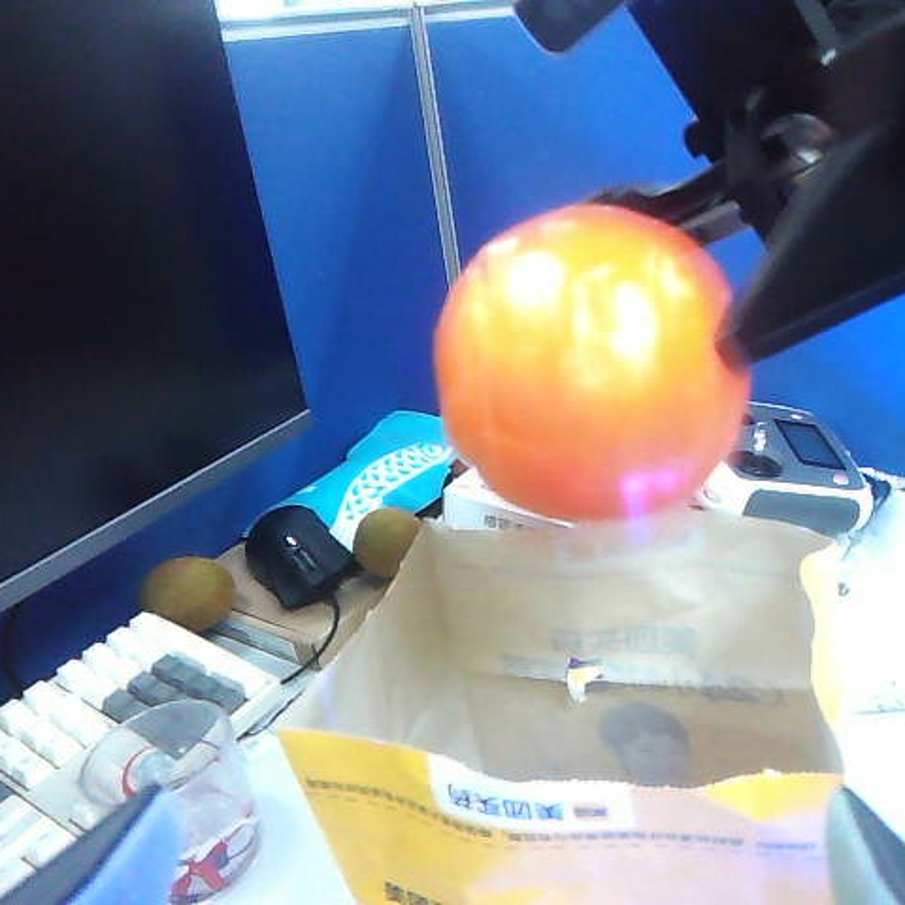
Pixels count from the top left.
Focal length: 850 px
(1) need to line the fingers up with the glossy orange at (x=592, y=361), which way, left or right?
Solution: right
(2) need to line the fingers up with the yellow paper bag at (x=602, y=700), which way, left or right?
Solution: right
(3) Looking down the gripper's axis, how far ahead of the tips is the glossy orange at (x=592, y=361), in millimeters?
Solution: 110 millimeters
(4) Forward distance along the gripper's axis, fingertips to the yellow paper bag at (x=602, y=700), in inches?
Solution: 7.0 inches
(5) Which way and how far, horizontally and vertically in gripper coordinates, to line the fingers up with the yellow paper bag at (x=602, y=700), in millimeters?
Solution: right: 16 millimeters / down: 162 millimeters
